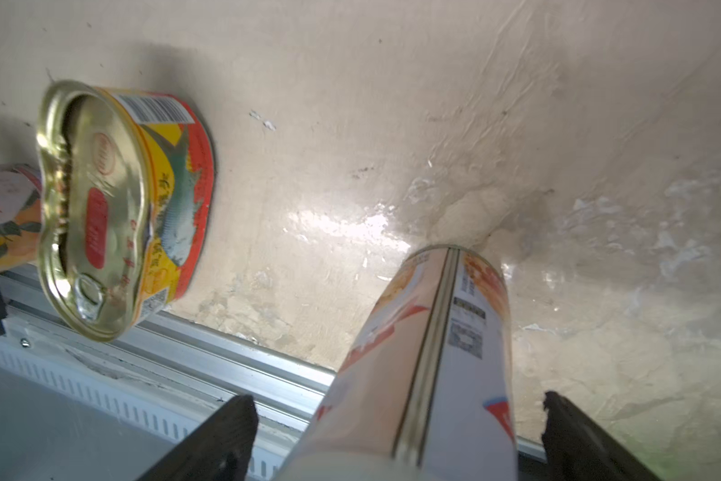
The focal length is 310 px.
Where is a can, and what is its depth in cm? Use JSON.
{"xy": [123, 144], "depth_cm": 14.2}
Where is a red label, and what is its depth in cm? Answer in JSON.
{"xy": [96, 202], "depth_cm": 16.1}
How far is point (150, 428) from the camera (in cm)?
28.1
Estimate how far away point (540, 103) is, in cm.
13.2
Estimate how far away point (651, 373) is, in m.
0.155
